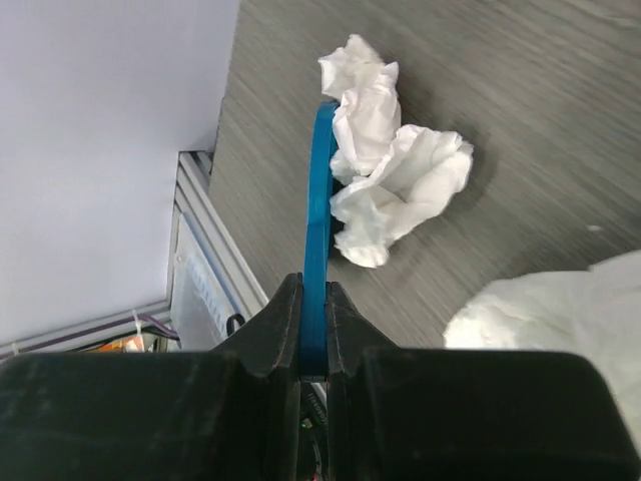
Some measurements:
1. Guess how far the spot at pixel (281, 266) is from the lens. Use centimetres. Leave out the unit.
30.4
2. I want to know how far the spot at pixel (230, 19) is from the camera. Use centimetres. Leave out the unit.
34.7
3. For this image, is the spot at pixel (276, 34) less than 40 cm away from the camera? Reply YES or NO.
YES
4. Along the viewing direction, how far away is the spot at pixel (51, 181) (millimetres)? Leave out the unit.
373
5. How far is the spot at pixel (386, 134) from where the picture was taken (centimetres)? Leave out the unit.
16.5
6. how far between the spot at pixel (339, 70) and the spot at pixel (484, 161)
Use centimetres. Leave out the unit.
7.3
